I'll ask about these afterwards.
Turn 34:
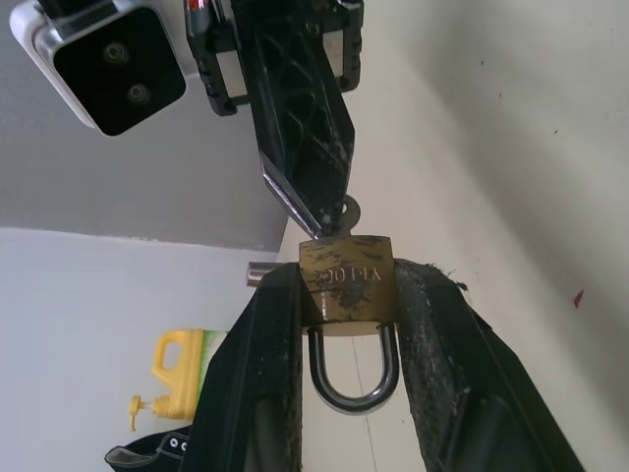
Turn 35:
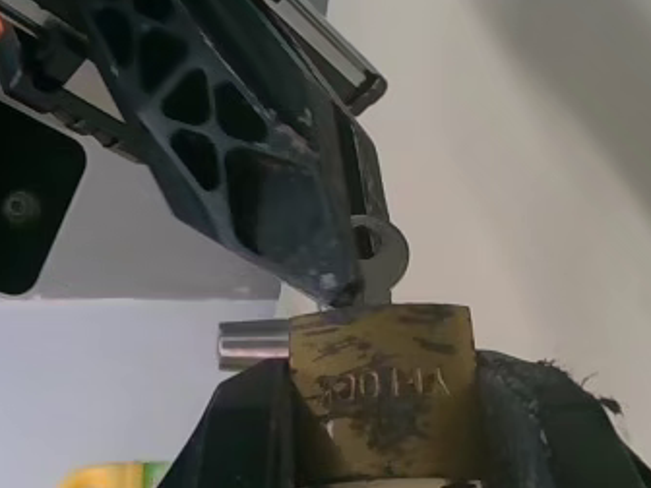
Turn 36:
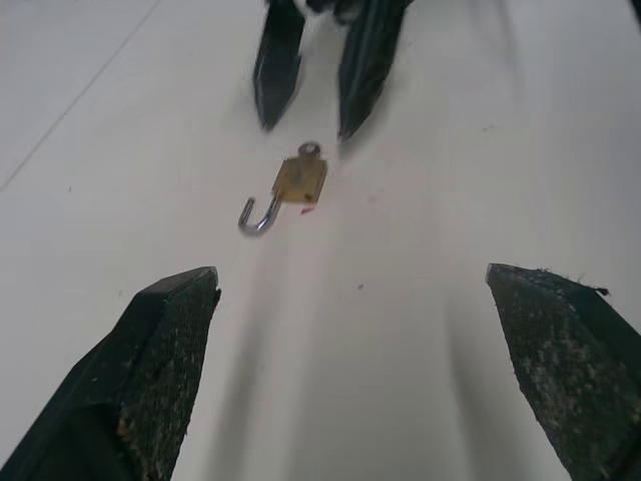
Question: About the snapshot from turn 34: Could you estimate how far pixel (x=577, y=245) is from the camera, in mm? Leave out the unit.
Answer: 149

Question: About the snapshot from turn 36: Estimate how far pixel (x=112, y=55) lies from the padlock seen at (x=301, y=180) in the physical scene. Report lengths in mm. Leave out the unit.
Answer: 279

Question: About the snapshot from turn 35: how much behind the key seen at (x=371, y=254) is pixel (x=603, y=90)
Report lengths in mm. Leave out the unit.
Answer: 119

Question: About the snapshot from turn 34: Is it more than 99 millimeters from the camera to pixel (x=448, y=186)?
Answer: yes

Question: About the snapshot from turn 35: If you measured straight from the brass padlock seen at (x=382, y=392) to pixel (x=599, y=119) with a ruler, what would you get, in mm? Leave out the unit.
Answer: 160

